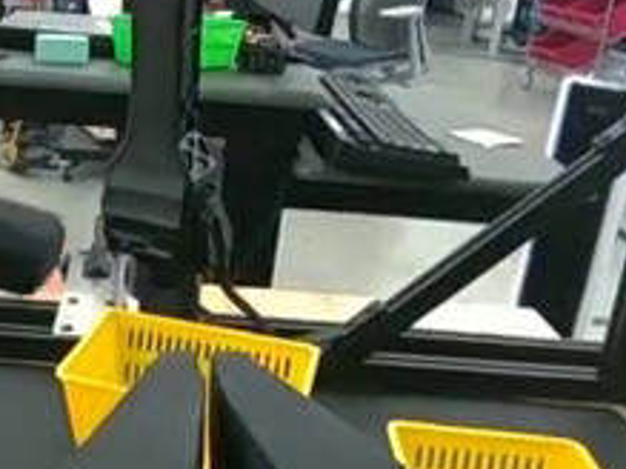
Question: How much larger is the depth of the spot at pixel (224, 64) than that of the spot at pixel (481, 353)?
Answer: 403 mm

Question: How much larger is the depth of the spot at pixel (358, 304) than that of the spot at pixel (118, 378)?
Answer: 216 mm

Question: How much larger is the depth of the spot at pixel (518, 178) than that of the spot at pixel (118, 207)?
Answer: 491 mm

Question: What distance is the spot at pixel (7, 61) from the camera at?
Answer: 1076 mm

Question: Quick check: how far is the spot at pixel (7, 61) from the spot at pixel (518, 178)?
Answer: 621 mm

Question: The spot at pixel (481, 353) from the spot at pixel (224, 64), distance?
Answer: 567 mm

